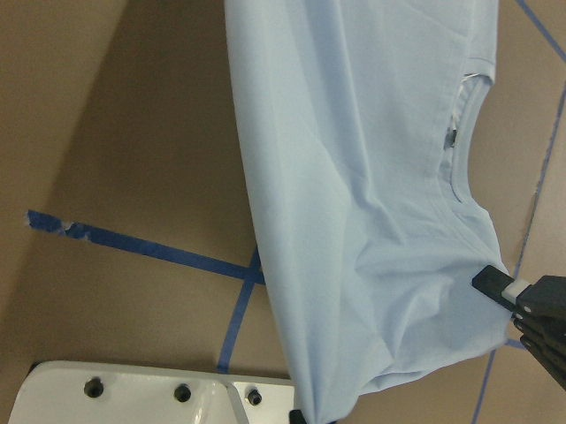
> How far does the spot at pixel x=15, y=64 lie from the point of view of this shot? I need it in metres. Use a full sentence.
In camera coordinates, the spot at pixel x=15, y=64 has a depth of 0.229 meters.
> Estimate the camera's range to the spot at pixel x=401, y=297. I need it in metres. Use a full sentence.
Looking through the camera, the spot at pixel x=401, y=297 is about 0.327 meters away.
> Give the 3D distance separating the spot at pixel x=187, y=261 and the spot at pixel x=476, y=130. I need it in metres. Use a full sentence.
The spot at pixel x=476, y=130 lies at a distance from the spot at pixel x=187, y=261 of about 0.360 meters.
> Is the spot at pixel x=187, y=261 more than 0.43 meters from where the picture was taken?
No.
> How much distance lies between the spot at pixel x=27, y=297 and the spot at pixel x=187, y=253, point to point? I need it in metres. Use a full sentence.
A straight line from the spot at pixel x=27, y=297 to the spot at pixel x=187, y=253 would be 0.099 meters long.
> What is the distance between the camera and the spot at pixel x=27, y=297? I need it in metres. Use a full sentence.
From the lens, the spot at pixel x=27, y=297 is about 0.244 meters away.
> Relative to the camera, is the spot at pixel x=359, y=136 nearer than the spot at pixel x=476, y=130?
Yes.
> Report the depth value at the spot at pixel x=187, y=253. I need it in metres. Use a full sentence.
In this image, the depth of the spot at pixel x=187, y=253 is roughly 0.294 meters.
